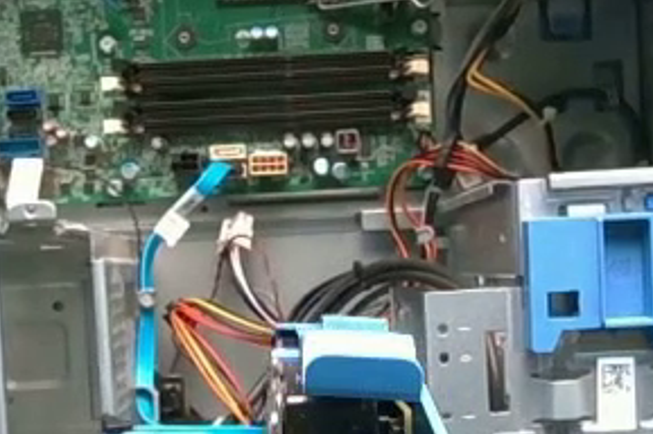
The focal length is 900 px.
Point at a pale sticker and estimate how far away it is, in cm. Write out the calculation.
Position in the image: (613, 371)
Edges: (615, 358), (615, 430)
Size in pixels = 430 - 358 = 72 px
True size ≈ 2.5 cm
Depth = focal length * true size / size in pixels = 900 * 2.5 / 72 = 31.2 cm
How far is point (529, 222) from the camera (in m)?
0.299
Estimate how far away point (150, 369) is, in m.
0.395
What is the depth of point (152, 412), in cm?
38.3
